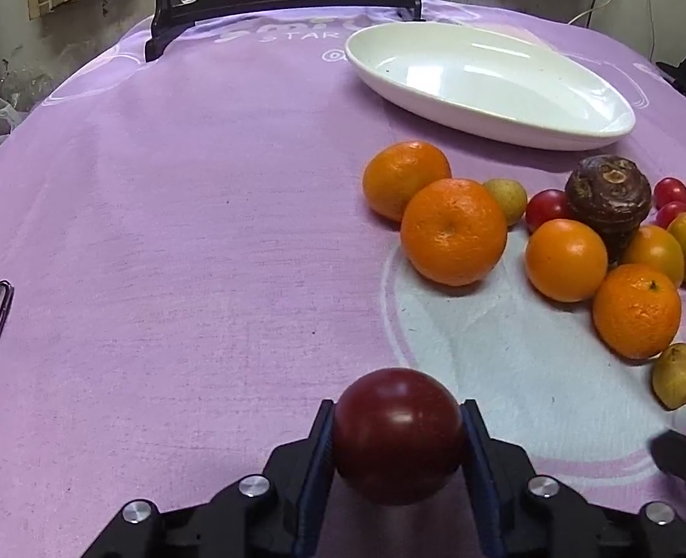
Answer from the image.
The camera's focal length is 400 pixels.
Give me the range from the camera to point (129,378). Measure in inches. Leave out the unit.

5.7

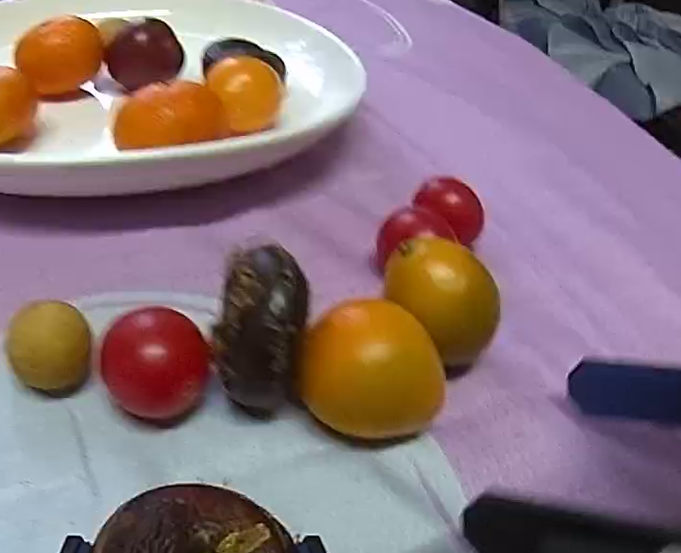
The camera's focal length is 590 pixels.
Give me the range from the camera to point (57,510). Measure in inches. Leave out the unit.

4.9

